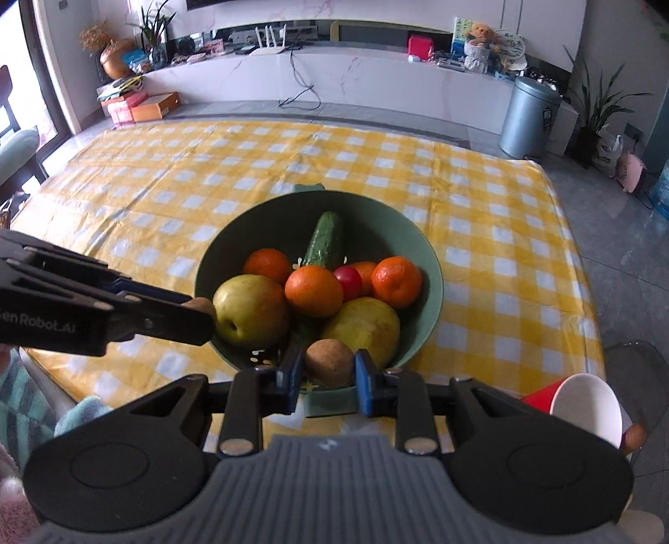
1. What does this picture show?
A black robotic gripper reaches toward a green bowl of fruit and vegetables on a table with a checked tablecloth.
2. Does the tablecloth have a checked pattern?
Yes, it does.
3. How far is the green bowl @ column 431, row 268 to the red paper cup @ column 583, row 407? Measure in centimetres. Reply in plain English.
Somewhere around 17.1 centimetres.
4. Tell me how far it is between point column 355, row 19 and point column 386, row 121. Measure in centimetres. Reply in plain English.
Around 71.3 centimetres.
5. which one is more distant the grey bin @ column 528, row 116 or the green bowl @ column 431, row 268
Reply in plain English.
My answer is the grey bin.
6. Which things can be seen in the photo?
Gripper, bowl, fruit, cucumber, paper cup, tablecloth, bin, plants
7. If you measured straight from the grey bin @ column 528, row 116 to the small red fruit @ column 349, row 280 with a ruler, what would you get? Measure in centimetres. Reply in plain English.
I'd say 143.5 centimetres.
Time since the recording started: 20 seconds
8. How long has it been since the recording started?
It has been 20 seconds since the recording started.
